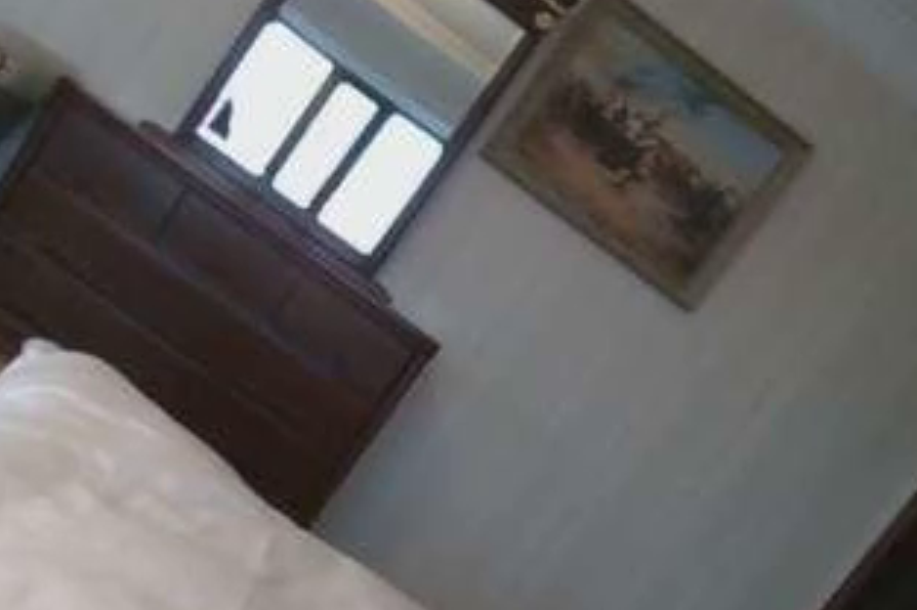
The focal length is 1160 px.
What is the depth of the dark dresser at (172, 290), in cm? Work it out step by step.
Actual size ~ 114.2 cm
Endpoints: (2, 182), (383, 424)
Size in pixels = sqrt((383 - 2)**2 + (424 - 182)**2) = 451 px
Depth = focal length * actual size / size in pixels = 1160 * 114.2 / 451 = 293.7 cm
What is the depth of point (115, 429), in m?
1.340
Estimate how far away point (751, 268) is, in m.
3.519
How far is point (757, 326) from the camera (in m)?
3.555
